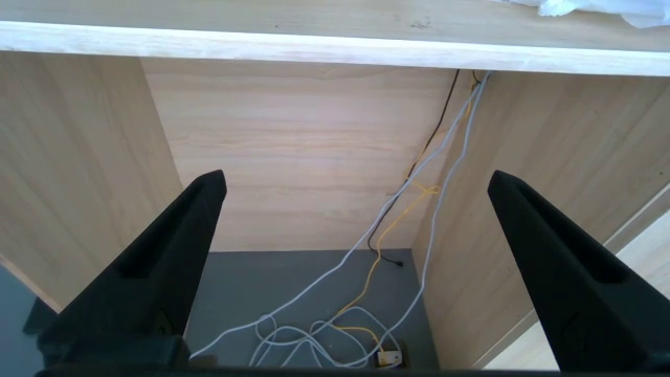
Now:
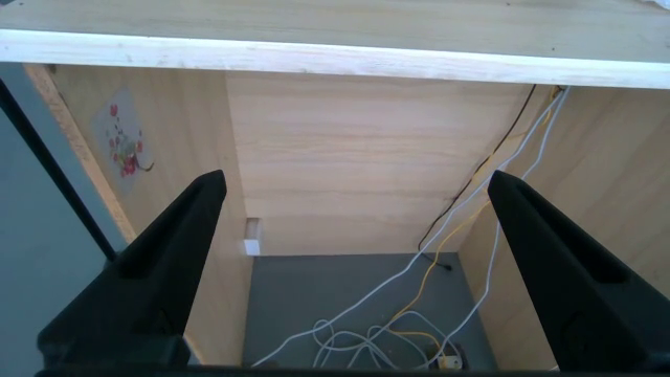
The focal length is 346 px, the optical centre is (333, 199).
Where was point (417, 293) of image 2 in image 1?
[364, 289]
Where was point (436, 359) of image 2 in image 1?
[374, 354]
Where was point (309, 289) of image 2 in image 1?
[256, 283]
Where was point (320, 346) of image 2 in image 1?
[261, 340]
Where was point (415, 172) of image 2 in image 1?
[351, 166]
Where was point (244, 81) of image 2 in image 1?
[162, 75]
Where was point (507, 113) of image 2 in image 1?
[433, 107]
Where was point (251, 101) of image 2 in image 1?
[173, 94]
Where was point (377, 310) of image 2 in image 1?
[322, 304]
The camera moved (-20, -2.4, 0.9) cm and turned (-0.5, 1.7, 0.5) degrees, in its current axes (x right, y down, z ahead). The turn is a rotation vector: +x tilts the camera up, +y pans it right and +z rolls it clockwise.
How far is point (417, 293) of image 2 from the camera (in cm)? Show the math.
Match in image 1: (364, 289)
Lens distortion: small
Corrected for the turn = (364, 289) rotated by (0.5, -1.7, -0.5) degrees = (354, 285)
Disparity in x = 354 - 417 = -63 px
Pixels from centre = 354 - 333 = 21 px
Depth = (focal length × move right - pixels from centre × move ahead) / disparity = (346 × (-20) - 21 × 0.9) / (-63) = (-6920 - 18.9) / (-63) = -6938.9 / (-63) = 110.1 cm
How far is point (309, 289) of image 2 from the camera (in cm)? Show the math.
Match in image 1: (256, 283)
Lens distortion: small
Corrected for the turn = (256, 283) rotated by (0.5, -1.7, -0.5) degrees = (246, 281)
Disparity in x = 246 - 309 = -63 px
Pixels from centre = 246 - 333 = -87 px
Depth = (focal length × move right - pixels from centre × move ahead) / disparity = (346 × (-20) - (-87) × 0.9) / (-63) = (-6920 - (-78.3)) / (-63) = -6841.7 / (-63) = 108.6 cm
